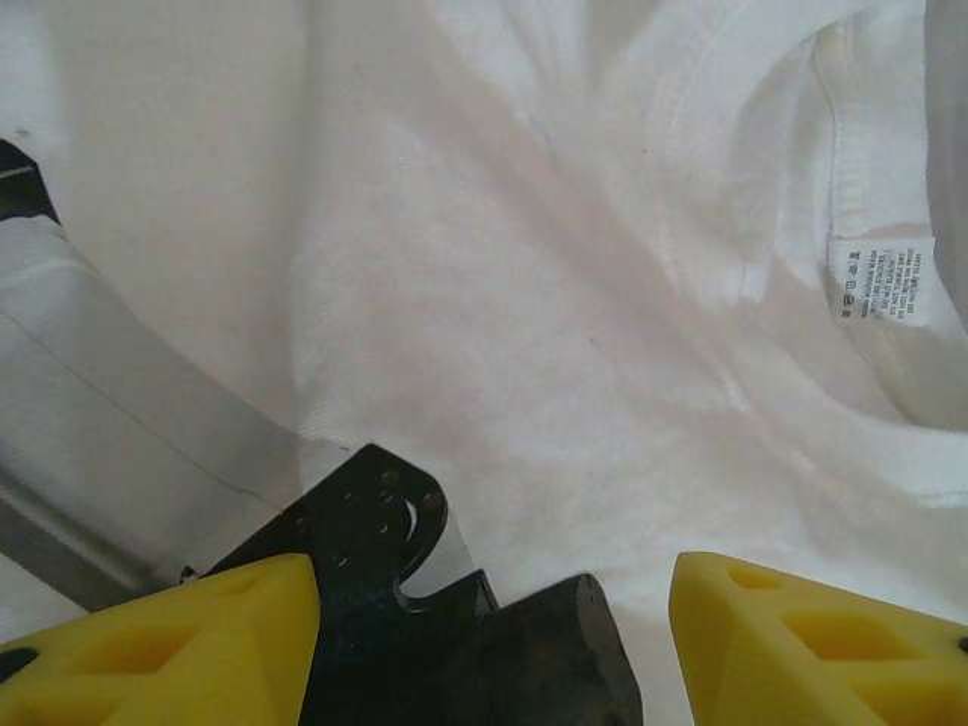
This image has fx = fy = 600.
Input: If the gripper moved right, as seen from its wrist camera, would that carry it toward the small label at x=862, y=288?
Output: yes
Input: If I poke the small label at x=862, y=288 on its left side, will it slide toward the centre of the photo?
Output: no
